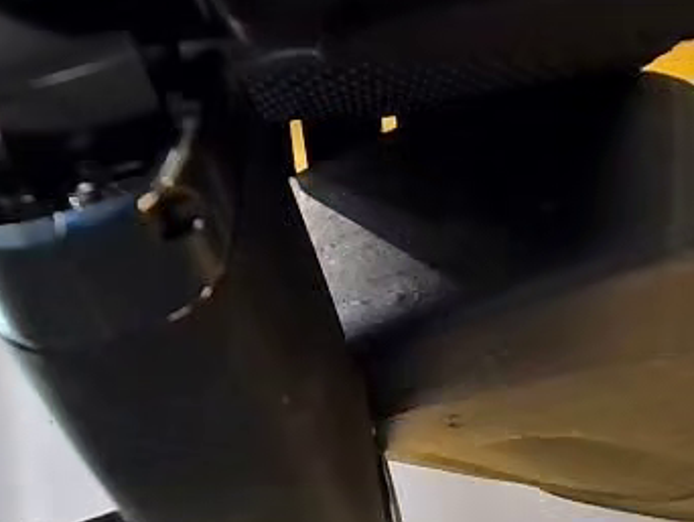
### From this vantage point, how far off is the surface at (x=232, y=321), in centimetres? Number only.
5.7

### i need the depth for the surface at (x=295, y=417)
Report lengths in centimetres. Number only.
6.4

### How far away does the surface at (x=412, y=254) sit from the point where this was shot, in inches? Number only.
3.2

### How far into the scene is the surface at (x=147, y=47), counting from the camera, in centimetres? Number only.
5.3

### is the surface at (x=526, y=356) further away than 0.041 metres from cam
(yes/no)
yes

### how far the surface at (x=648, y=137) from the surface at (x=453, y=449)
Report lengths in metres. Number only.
0.051

